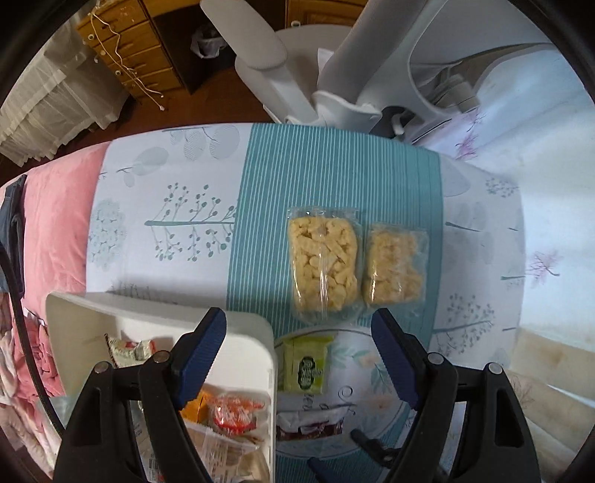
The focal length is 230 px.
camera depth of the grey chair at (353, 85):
0.256 m.
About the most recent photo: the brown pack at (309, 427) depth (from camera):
0.197 m.
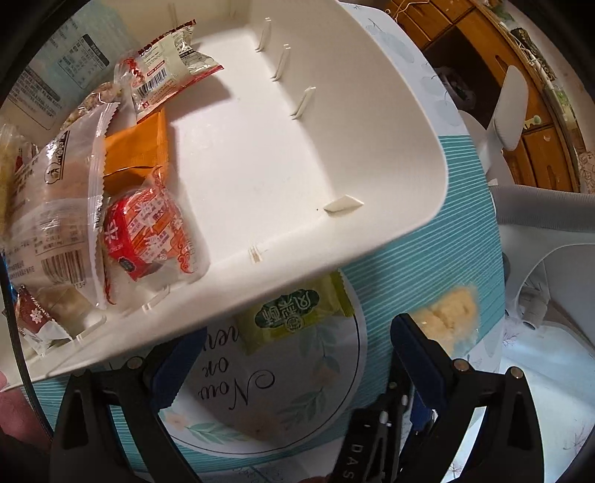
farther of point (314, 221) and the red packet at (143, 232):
Point (314, 221).
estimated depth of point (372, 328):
0.155 m.
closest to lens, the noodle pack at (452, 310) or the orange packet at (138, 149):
The orange packet.
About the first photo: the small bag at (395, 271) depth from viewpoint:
0.194 m.
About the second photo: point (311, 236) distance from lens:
0.124 m.
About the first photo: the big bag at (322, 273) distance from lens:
0.191 m.
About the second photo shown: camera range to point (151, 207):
0.096 m.
